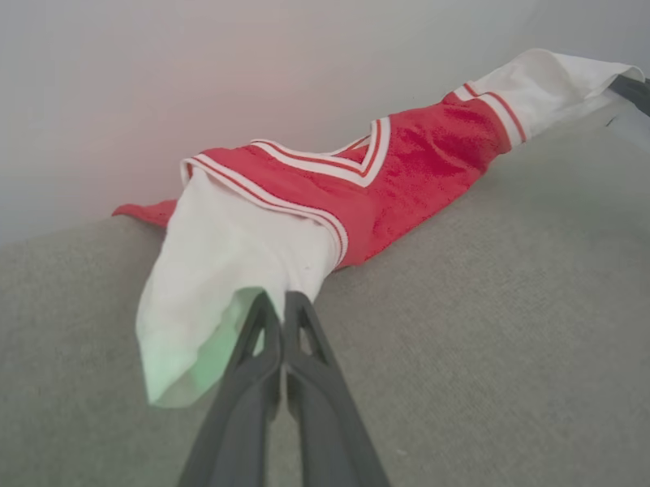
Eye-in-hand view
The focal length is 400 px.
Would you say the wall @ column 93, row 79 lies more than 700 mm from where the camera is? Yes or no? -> No
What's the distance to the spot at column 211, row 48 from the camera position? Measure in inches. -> ~12.7 in
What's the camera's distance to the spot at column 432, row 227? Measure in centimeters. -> ~32.4 cm
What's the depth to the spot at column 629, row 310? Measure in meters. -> ~0.320 m
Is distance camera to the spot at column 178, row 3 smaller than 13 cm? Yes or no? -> No
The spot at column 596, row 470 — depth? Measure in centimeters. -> ~22.4 cm
